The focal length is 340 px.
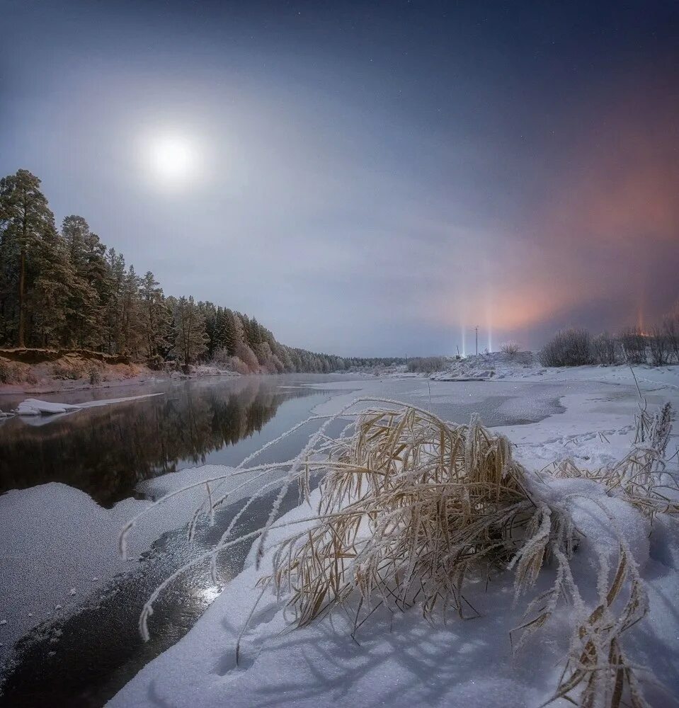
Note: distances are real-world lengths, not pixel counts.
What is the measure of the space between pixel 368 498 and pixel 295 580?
19.2 inches

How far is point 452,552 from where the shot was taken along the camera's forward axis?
3.76ft

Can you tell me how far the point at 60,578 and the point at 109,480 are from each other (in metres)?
2.12

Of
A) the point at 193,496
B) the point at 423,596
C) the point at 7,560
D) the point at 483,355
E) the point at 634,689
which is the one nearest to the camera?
the point at 634,689

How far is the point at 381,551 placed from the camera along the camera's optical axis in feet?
4.44

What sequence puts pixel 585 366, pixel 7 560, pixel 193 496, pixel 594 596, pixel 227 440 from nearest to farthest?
pixel 594 596
pixel 7 560
pixel 193 496
pixel 227 440
pixel 585 366

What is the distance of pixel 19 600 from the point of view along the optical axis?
1.98 m

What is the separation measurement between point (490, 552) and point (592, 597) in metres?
0.35

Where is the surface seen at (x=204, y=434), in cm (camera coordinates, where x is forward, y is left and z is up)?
(682, 273, -163)

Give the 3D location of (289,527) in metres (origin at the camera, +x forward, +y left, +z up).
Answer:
(2.28, 0.34, -1.17)

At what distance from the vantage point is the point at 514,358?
104ft

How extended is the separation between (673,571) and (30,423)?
1172 centimetres

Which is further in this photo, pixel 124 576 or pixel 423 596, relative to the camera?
pixel 124 576

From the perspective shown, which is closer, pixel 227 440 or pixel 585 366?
pixel 227 440

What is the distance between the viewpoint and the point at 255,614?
1.40 metres

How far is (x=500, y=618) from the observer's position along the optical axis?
41.3 inches

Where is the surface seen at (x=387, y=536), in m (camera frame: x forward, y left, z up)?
(1.20, -0.17, -0.65)

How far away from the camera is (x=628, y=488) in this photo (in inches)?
62.2

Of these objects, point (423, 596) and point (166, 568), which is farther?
point (166, 568)

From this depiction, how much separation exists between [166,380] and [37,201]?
14945 mm

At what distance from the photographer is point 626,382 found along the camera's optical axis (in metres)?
13.1

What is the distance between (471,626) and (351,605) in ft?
1.41

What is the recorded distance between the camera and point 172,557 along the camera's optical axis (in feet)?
7.84
